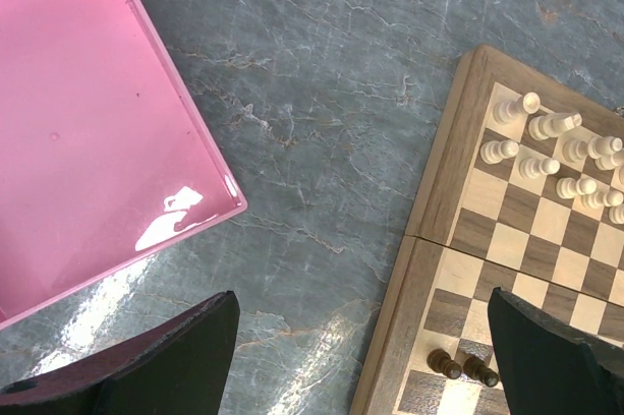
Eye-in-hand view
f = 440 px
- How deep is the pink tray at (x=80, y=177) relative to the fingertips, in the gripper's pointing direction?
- 11.1 centimeters
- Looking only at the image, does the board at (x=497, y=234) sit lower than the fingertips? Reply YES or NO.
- NO
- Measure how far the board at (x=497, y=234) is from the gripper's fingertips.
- 19.2 centimeters
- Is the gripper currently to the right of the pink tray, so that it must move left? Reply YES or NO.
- YES
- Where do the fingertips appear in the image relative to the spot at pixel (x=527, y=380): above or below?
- above
